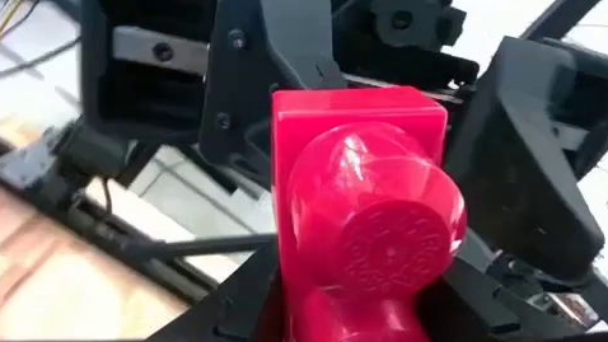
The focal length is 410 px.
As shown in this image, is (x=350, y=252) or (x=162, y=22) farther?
(x=162, y=22)

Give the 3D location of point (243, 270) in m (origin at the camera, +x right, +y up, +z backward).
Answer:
(-0.012, -0.020, -0.084)

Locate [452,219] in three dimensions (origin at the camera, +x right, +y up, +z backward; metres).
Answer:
(0.024, -0.008, -0.067)

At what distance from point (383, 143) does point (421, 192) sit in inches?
0.42

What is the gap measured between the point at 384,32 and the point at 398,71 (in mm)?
15

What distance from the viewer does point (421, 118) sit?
0.07 metres

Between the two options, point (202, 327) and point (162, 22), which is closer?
point (202, 327)

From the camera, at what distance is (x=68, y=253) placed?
55.7 cm

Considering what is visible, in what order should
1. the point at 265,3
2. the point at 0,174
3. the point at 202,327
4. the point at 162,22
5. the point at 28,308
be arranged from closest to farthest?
the point at 202,327 → the point at 265,3 → the point at 162,22 → the point at 28,308 → the point at 0,174

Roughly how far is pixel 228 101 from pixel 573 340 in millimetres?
101

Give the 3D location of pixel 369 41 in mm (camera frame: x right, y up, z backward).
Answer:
(23, 46, -146)

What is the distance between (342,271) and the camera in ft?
0.22

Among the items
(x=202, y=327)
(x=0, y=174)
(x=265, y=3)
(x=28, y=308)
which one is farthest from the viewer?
(x=0, y=174)

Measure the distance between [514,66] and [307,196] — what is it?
93mm

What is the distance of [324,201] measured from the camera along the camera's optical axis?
66 mm

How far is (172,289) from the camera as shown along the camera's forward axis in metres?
0.63

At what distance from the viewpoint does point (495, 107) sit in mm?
110

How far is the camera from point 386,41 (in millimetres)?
146

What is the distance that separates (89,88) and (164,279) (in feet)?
1.79

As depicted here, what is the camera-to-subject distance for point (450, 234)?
0.219 ft

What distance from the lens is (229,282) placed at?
3.05 inches

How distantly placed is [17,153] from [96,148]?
14.4 cm

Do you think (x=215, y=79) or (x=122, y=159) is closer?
(x=215, y=79)
